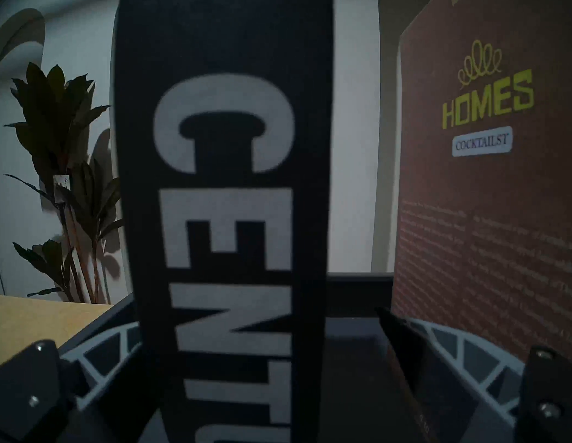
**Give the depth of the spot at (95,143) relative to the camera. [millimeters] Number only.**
1237

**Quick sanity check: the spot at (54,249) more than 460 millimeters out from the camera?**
yes

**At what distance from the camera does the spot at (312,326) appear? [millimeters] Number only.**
61

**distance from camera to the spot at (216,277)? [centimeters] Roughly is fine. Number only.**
6

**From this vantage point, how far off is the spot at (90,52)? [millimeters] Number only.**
1168

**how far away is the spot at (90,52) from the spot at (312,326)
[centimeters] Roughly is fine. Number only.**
174

